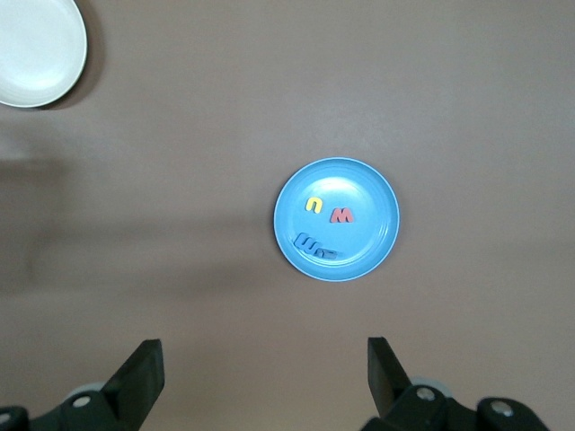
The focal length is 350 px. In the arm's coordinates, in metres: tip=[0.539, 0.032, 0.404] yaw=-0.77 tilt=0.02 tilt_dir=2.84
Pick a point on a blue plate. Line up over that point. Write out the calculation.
Blue plate: at (336, 215)
Spot straight below the gripper: (284, 223)
Gap right in the image ≈ 0.086 m
Gap up in the image ≈ 0.011 m
Image right, in the arm's axes = (cos(yaw), sin(yaw)) = (cos(-0.77), sin(-0.77)) = (0.718, -0.696)
Image up, in the arm's axes = (-sin(yaw), cos(yaw)) = (0.696, 0.718)
Move = gap right × image right + gap up × image up = 0.086 × (0.718, -0.696) + 0.011 × (0.696, 0.718) = (0.069, -0.052) m
New position = tip + move = (0.539, 0.032) + (0.069, -0.052) = (0.608, -0.020) m
Length of the move = √(0.069² + (-0.052)²) = 0.086 m
Lined up before moving (within 0.02 m)? 0.086 ≥ 0.02, so no
